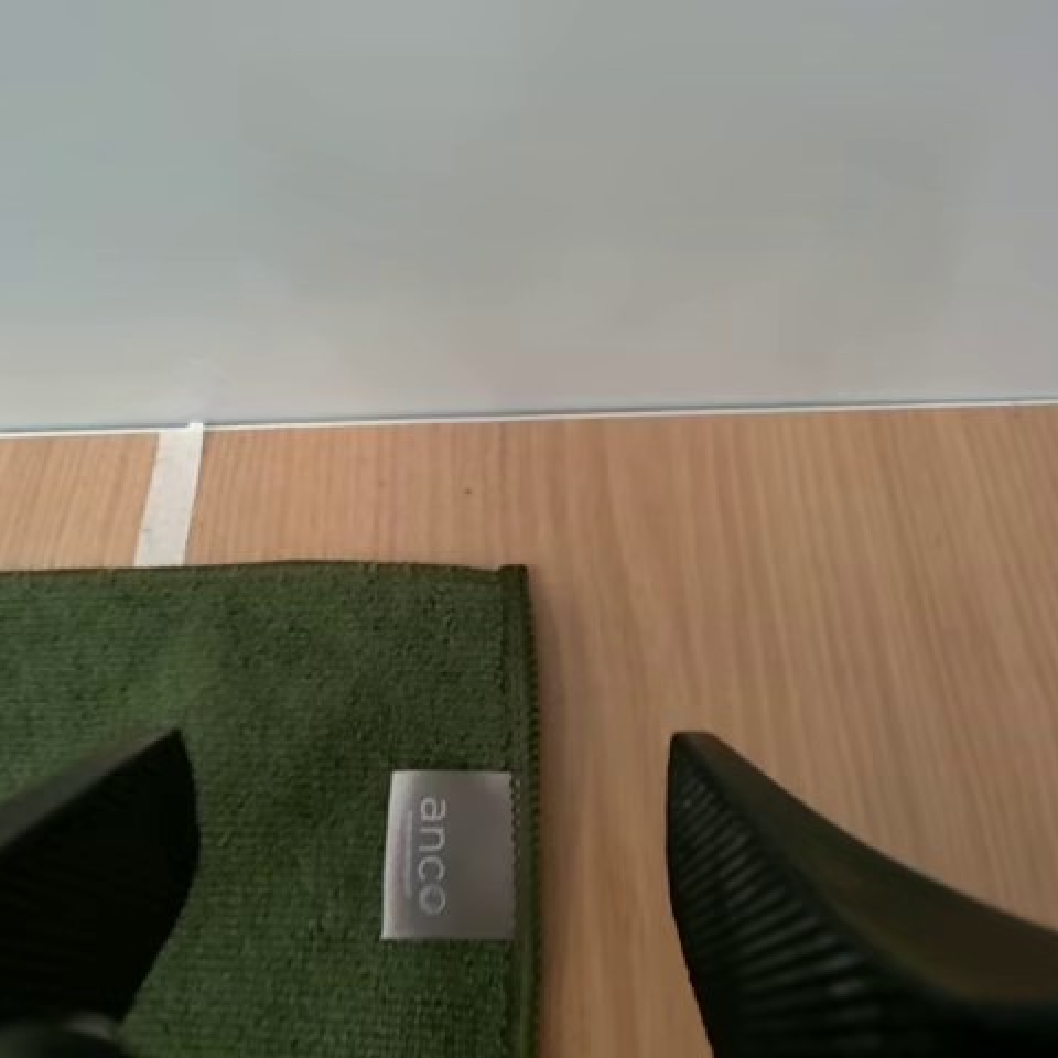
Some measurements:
**please estimate depth for the small grey sewn label
Measure in cm. Return JSON.**
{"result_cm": 17.1}

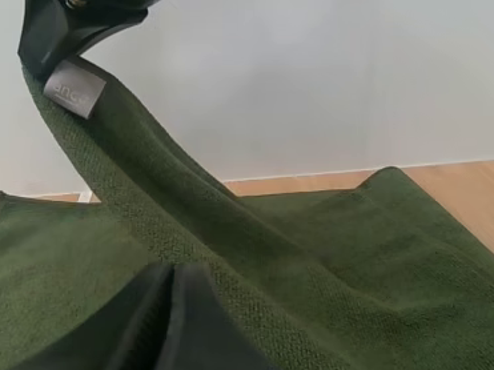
**please estimate depth for the small grey label
Measure in cm. Return JSON.**
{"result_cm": 28.3}

